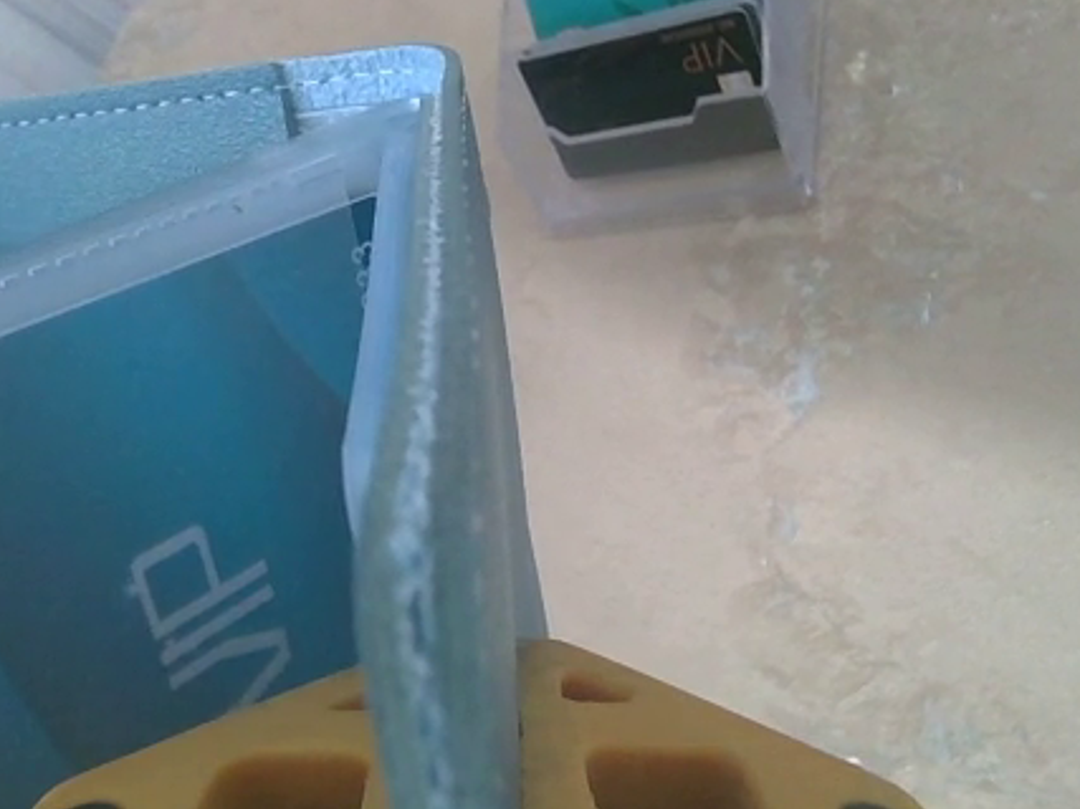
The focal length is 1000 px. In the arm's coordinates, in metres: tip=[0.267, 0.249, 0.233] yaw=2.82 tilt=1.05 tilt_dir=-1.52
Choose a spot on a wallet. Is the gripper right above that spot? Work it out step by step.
Wallet: pixel (140, 458)
Where the gripper would land: (938, 789)
Error right in the image ~ -0.022 m
Error up in the image ~ 0.019 m
Image right, in the arm's axes = (cos(yaw), sin(yaw)) = (cos(2.82), sin(2.82)) = (-0.949, 0.316)
Image up, in the arm's axes = (-sin(yaw), cos(yaw)) = (-0.316, -0.949)
Move = error right * image right + error up * image up = -0.022 * (-0.949, 0.316) + 0.019 * (-0.316, -0.949) = (0.015, -0.025) m
Target = tip + move = (0.267, 0.249) + (0.015, -0.025) = (0.282, 0.224) m
Distance to move = sqrt(0.015**2 + (-0.025)**2) = 0.029 m
Lined up (within 0.02 m)? 0.029 >= 0.02, so no
